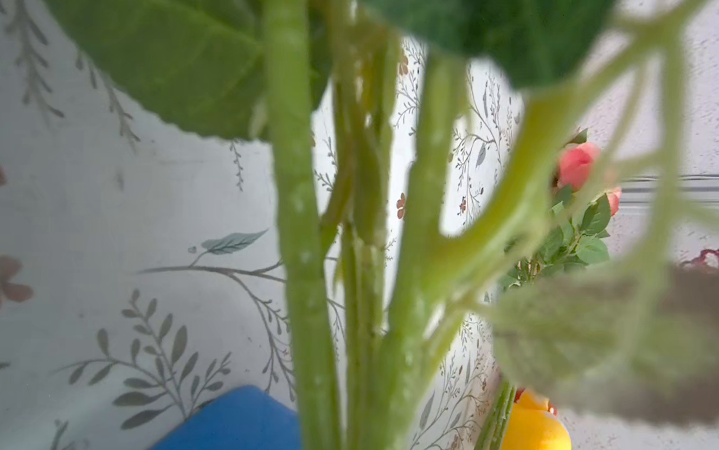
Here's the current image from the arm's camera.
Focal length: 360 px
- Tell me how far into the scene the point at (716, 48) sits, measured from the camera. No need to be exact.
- Approx. 40 centimeters
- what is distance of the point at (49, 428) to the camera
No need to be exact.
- Approx. 8 centimeters
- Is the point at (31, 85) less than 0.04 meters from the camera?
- No
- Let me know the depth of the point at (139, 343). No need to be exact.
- Approx. 10 centimeters
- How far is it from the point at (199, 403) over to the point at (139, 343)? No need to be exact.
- Approx. 3 centimeters
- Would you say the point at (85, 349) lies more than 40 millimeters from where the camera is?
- Yes
